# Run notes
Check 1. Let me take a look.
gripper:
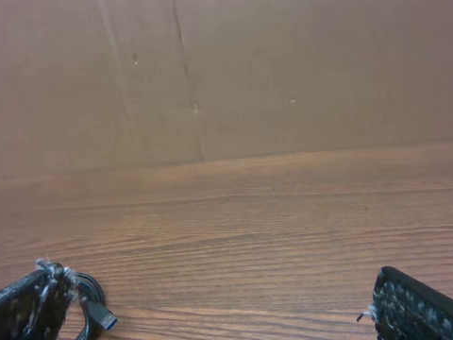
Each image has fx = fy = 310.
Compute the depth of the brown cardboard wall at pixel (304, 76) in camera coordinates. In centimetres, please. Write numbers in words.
Fifty-six centimetres.
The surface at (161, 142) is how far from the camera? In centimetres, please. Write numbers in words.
Sixty-six centimetres.
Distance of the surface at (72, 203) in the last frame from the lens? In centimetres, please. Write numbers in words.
Fifty-seven centimetres.
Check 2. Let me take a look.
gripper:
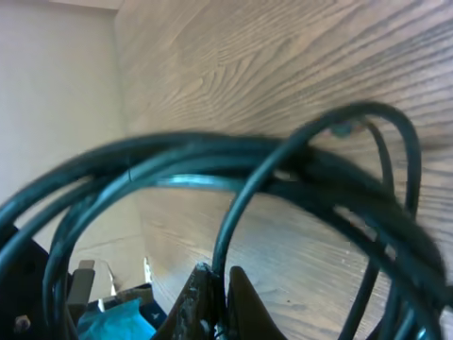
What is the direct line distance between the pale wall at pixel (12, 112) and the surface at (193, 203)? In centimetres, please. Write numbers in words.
Fifty-three centimetres.
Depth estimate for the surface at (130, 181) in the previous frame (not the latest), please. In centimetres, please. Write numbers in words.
Sixty-three centimetres.
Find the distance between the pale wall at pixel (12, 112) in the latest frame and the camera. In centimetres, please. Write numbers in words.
Seventy-three centimetres.
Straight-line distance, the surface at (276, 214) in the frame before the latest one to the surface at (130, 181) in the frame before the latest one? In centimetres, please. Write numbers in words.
Thirty-three centimetres.
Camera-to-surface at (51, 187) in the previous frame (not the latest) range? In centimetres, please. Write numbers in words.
Sixty-six centimetres.
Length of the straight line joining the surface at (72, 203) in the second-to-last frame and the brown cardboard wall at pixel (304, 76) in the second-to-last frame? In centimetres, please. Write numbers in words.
Forty-nine centimetres.
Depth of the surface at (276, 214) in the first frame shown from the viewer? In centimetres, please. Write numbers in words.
Forty-four centimetres.
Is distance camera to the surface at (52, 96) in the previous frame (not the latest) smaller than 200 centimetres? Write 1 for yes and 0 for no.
1
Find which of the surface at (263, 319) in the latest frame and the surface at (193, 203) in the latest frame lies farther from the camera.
The surface at (193, 203) in the latest frame.
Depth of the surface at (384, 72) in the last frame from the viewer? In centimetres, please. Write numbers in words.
Twenty-two centimetres.
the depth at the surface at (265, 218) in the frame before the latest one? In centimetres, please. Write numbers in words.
Forty-four centimetres.
